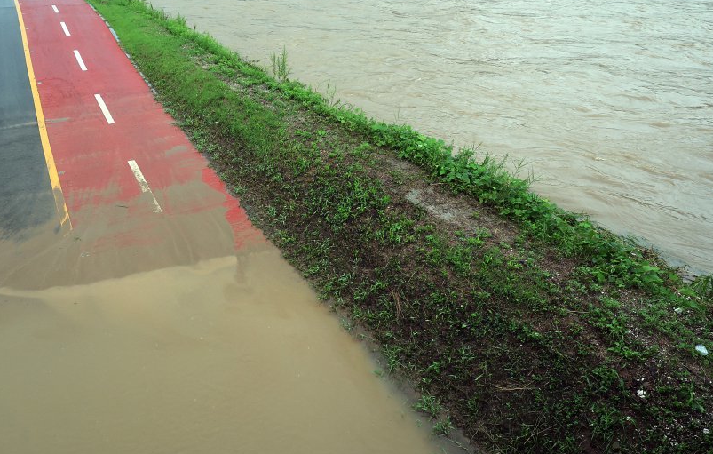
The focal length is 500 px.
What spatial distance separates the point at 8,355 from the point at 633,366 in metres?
6.40

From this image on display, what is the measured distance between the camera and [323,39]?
1656 centimetres

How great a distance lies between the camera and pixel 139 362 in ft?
17.5

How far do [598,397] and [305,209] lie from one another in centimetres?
441

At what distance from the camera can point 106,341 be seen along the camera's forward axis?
552 cm

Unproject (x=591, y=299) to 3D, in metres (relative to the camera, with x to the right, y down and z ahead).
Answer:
(2.42, 0.75, 5.68)

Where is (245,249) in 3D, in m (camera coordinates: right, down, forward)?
(-1.65, 0.32, 7.13)

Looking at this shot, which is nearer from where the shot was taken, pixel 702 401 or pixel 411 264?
pixel 702 401

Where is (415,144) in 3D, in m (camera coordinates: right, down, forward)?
(0.95, -1.41, 8.49)

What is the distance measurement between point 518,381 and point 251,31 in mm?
15645

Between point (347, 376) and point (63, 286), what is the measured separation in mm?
3855

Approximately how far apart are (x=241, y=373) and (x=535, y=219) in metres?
4.34

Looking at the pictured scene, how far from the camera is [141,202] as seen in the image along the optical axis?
774 cm

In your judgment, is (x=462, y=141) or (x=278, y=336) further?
(x=462, y=141)

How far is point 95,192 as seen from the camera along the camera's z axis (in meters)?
7.81

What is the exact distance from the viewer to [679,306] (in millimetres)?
5674

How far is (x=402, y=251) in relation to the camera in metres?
6.55

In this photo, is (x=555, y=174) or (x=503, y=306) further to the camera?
(x=555, y=174)

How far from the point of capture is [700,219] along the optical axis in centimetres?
876

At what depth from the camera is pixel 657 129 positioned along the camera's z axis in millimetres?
11531

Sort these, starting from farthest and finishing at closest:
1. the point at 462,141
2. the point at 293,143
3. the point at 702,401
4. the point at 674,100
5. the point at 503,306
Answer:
the point at 674,100, the point at 462,141, the point at 293,143, the point at 503,306, the point at 702,401

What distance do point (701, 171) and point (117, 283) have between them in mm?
10357

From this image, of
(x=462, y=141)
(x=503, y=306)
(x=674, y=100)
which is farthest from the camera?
(x=674, y=100)
